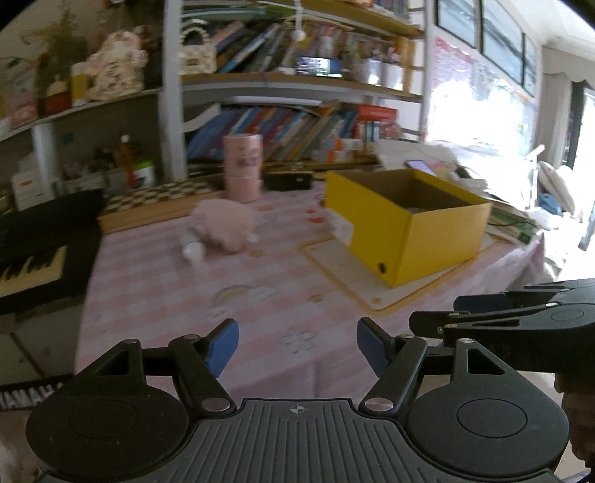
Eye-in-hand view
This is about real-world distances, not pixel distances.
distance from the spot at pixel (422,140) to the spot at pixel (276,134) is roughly 627 millimetres
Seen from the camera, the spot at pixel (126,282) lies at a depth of 377 millimetres.
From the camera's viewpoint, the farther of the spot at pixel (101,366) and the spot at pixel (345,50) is the spot at pixel (345,50).
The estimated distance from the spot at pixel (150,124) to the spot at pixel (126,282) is 664 millimetres.
